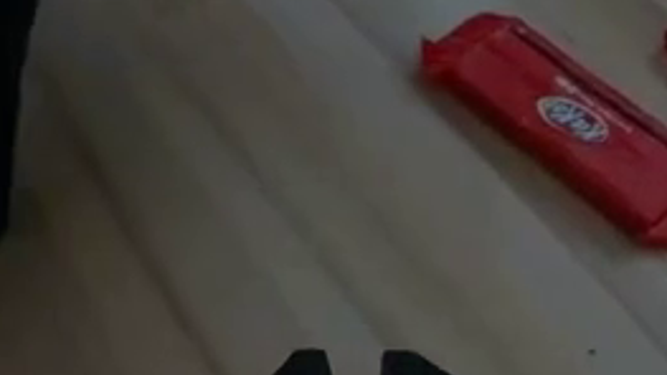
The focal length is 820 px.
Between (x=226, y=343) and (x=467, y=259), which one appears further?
(x=467, y=259)

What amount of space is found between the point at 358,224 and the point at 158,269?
0.05 meters

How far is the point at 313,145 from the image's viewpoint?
0.22 meters

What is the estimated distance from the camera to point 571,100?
0.755 ft

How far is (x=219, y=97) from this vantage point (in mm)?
228

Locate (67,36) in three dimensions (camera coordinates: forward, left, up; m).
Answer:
(0.235, 0.076, 0.043)

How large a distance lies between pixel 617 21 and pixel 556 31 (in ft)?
0.07

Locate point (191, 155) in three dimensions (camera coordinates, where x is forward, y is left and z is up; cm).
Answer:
(21.6, 3.7, 0.8)

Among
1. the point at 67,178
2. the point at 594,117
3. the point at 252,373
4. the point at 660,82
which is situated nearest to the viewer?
the point at 252,373

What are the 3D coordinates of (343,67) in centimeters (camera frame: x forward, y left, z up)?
(24.1, -0.2, 3.4)

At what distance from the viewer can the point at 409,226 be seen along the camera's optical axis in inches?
8.30

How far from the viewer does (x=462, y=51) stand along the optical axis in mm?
239

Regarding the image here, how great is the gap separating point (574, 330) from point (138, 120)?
4.86 inches

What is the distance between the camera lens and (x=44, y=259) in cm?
19.2

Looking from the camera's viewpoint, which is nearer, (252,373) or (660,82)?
(252,373)

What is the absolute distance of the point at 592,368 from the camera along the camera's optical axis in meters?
0.19

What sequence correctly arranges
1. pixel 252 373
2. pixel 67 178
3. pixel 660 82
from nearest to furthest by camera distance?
pixel 252 373 → pixel 67 178 → pixel 660 82

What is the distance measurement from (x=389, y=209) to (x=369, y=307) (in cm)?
2.9

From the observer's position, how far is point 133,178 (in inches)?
8.22

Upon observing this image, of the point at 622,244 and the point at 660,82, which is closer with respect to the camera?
the point at 622,244

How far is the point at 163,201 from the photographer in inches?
8.10

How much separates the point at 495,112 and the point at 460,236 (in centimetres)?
3.9
